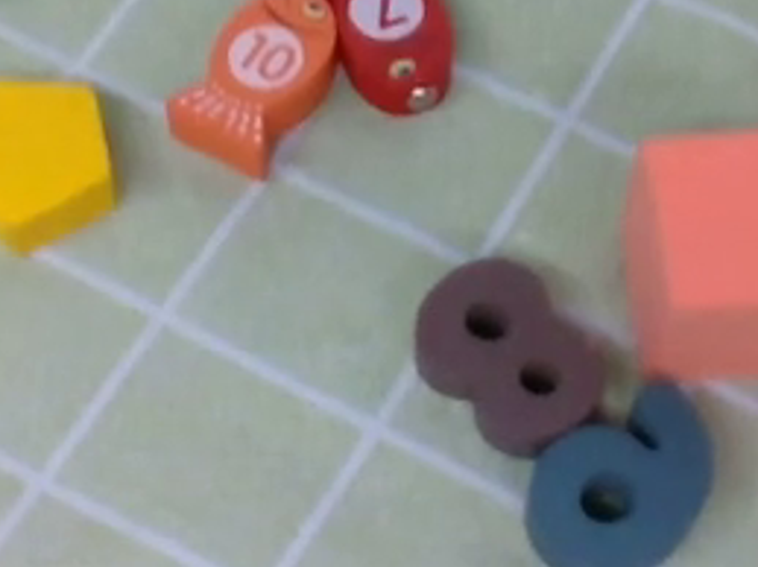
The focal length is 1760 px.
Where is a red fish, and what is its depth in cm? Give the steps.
Pixel: (396, 16)
Endpoints: (342, 42), (442, 1)
Apparent span = √((442 − 342)² + (42 − 1)²) = 108 px
Physical span ≈ 2.2 cm
Distance = focal length × physical span ÷ apparent span = 1760 × 2.2 ÷ 108 = 35.9 cm
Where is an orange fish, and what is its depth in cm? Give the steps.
Pixel: (264, 83)
Endpoints: (218, 44), (311, 115)
Apparent span = √((311 − 218)² + (115 − 44)²) = 117 px
Physical span ≈ 2.3 cm
Distance = focal length × physical span ÷ apparent span = 1760 × 2.3 ÷ 117 = 34.6 cm
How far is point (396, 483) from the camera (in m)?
0.32
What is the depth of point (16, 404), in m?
0.33
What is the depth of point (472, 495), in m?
0.32
